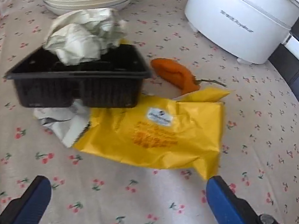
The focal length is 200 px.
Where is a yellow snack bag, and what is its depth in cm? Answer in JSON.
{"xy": [159, 133], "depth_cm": 17.0}
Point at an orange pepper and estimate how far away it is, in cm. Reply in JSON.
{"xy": [175, 73], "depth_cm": 23.4}
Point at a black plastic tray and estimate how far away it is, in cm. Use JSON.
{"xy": [78, 81], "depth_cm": 14.2}
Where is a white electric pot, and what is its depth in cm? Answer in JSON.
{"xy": [243, 16], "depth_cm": 25.3}
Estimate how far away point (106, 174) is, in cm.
18.8
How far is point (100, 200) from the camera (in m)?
0.17
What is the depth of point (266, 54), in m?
0.31
